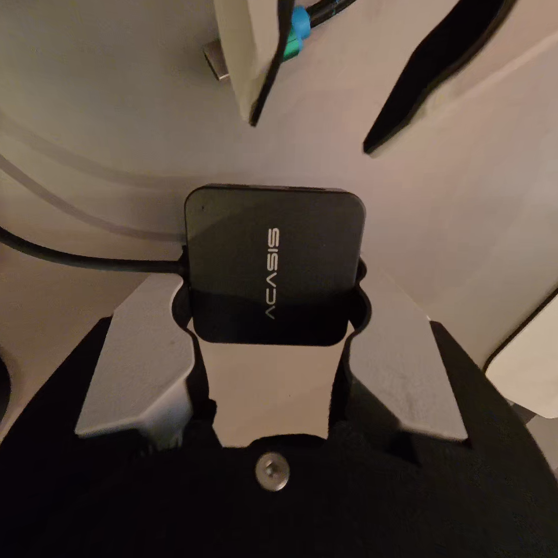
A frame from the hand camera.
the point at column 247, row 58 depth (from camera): 58 mm
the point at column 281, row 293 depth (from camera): 105 mm
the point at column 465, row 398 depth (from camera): 68 mm
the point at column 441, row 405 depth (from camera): 66 mm
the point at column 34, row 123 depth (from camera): 113 mm
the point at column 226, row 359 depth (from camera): 186 mm
